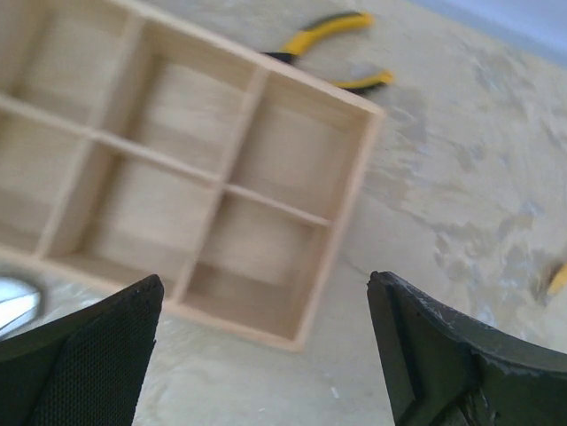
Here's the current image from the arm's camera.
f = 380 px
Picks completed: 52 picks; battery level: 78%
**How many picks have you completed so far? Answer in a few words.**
52 picks

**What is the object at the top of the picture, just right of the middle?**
It is a pair of pliers with yellow and black handles.

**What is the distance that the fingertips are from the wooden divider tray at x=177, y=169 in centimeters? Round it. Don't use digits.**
fifteen centimetres

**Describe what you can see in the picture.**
Two dark gripper fingers are above a mottled grey surface holding a light wooden box with compartments, a yellow-and-black handled tool, a shiny object at the left edge and a small yellow object at the right edge.

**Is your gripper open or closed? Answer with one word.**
Open

